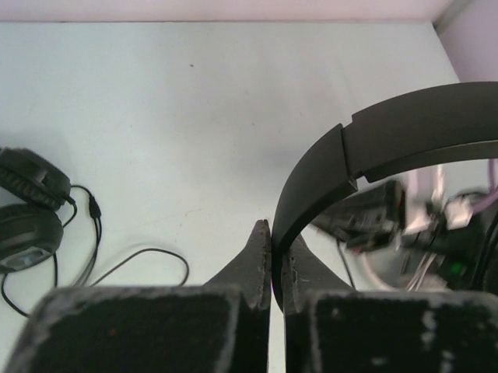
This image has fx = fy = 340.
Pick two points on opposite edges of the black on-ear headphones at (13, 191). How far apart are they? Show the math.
Physical size: about 15.5 cm
Edge pixels: (13, 148), (13, 271)
Size in the image = 271 - 148 = 123 px
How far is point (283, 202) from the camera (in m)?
0.108
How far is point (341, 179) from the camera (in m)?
0.085
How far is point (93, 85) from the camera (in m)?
0.577
